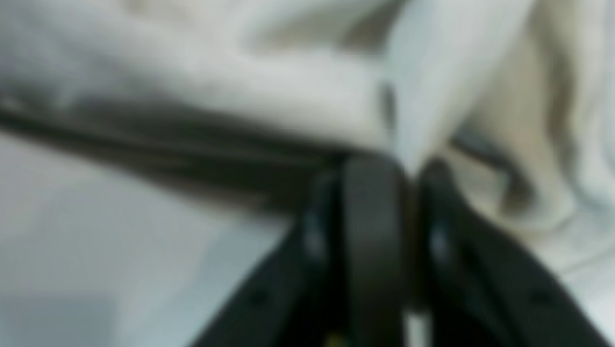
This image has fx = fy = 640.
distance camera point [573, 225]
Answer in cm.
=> 11.5
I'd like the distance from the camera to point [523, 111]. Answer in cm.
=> 11.5
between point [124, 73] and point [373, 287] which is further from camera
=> point [124, 73]
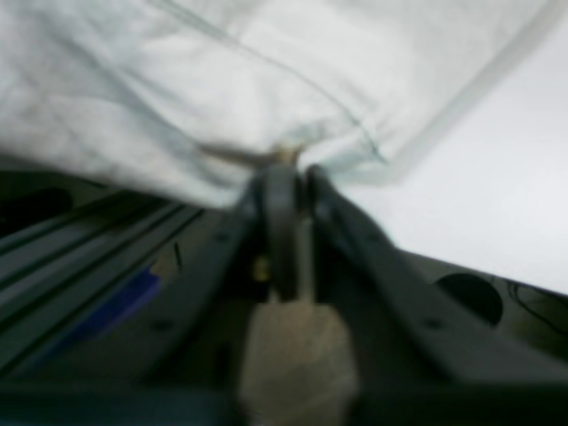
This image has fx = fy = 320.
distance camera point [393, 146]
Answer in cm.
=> 10.7
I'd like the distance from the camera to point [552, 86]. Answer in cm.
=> 9.2
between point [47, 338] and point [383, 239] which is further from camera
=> point [47, 338]
